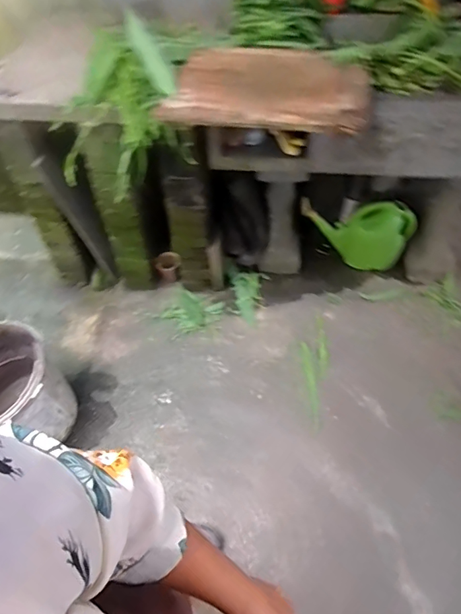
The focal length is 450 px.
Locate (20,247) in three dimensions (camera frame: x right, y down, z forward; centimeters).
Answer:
(-93.3, -26.5, 199.7)

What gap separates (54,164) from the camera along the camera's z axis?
1.347 m

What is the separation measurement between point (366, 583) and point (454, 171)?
1101 mm

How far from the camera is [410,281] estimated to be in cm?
180.1

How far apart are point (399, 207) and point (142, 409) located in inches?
43.97

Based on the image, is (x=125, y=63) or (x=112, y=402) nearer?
(x=125, y=63)

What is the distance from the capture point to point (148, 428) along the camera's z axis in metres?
1.408

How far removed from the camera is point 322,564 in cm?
118.9

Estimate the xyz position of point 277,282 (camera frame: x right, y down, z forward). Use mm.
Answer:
(182, -94, 1763)

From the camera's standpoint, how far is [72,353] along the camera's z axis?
159.7 cm

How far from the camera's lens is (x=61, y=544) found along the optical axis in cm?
21.9

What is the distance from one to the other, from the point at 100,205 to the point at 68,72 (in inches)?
15.67

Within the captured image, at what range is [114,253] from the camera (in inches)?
64.67

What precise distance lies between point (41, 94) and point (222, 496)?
4.219 ft

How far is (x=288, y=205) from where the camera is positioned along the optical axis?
64.45 inches

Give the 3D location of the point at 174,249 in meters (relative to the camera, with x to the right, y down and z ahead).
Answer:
(-0.199, -0.204, 1.607)

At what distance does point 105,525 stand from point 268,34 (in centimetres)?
144.9

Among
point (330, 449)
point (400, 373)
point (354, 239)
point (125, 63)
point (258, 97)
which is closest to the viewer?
point (258, 97)

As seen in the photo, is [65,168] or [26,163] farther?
[26,163]

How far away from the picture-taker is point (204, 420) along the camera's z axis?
1.426 metres

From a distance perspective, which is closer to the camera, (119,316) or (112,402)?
(112,402)

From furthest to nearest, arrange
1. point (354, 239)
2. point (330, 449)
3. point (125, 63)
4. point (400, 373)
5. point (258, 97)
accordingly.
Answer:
point (354, 239), point (400, 373), point (330, 449), point (125, 63), point (258, 97)

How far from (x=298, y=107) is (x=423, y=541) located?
45.41 inches
